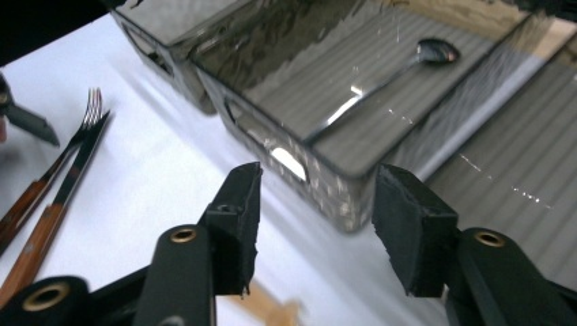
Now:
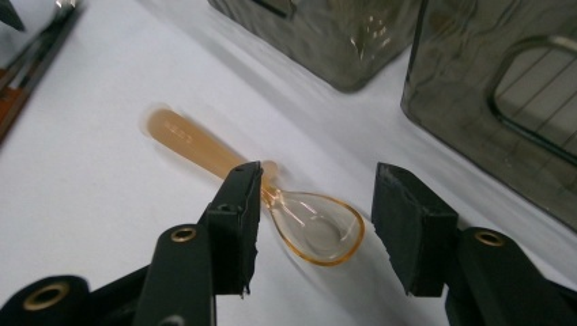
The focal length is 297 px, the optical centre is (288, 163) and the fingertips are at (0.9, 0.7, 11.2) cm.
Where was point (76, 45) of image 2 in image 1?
[107, 157]
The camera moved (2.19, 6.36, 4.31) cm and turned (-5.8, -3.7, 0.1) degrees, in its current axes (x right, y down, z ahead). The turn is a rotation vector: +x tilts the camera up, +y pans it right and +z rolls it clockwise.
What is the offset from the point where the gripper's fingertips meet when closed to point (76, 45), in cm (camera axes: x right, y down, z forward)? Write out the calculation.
Same point in image 1: (107, 157)
Lens distortion: small
With the camera's turn undone = (107, 157) rotated by (5.8, 3.7, -0.1) degrees = (131, 128)
Parallax in y = 128 - 45 = 83 px
Pixels from centre = 128 - 163 = -35 px
Depth = (focal length · move down - pixels from centre · move ahead) / parallax = (297 · 6.36 - (-35) · 4.31) / 83 = (1888.92 - (-150.85)) / 83 = 2039.77 / 83 = 24.6 cm
Right of the camera ≈ -17.7 cm
Down from the camera ≈ -9.9 cm
Offset = (right, down, depth) - fingertips = (-17.7, -9.9, 24.6) - (0.9, 0.7, 11.2) = (-18.6, -10.6, 13.4) cm
Would the fingertips close on that exact spot? no
